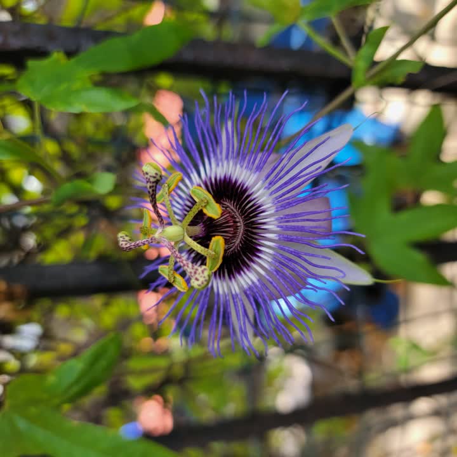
For this image, determine the depth of the surface at (57, 92).
A) 18.9 cm
B) 41.3 cm
A
What's the range from the camera to the blurred leaf seen at (96, 59)?
A) 18.9 cm
B) 80.3 cm
C) 39.0 cm
A
Estimate the distance from the camera to the white flower part seen at (333, 264).
A) 41.9 cm
B) 27.8 cm
C) 18.5 cm
C
Measure the straight-line distance from the blurred leaf seen at (96, 59) to the white flower part seen at (333, 264).
A) 8.1 cm
B) 23.2 cm
C) 13.8 cm
D) 39.3 cm
A
